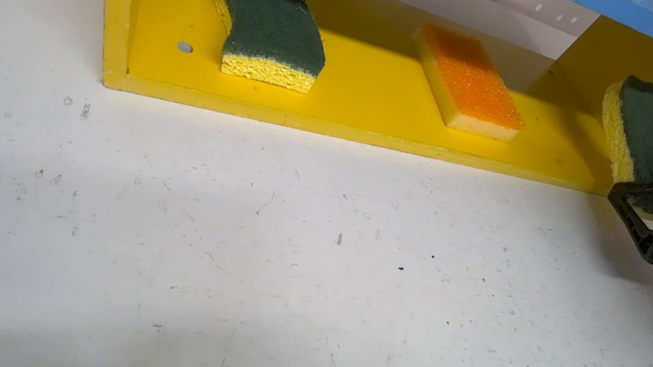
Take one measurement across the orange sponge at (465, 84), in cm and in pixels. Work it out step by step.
True span: about 11.6 cm
Endpoints: (438, 25), (491, 138)
Span in pixels = sqrt((491 - 438)^2 + (138 - 25)^2) = 125 px
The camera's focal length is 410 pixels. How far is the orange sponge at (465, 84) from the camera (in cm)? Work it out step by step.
Depth = focal length * true span / span in pixels = 410 * 11.6 / 125 = 38.0 cm
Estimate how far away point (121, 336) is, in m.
0.17
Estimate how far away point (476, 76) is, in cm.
36.3
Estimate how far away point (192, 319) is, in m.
0.19
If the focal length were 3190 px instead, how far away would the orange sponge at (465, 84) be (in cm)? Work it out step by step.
Depth = focal length * true span / span in pixels = 3190 * 11.6 / 125 = 296.0 cm
